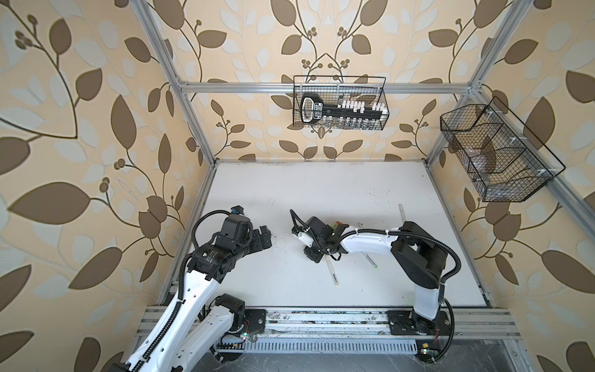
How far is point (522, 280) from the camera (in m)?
0.726
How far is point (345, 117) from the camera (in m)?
0.883
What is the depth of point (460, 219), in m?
1.013
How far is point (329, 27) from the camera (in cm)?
79.8
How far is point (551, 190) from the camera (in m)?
0.612
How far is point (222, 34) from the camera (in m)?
0.827
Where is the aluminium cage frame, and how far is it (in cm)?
(516, 139), 70.9 cm
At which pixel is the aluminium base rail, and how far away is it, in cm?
(277, 322), 76.2 cm
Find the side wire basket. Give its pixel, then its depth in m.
(505, 161), 0.743 m
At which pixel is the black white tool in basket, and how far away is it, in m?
(313, 110), 0.865 m
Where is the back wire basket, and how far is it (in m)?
(358, 103), 0.831 m
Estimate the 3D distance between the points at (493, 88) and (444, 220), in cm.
55.0
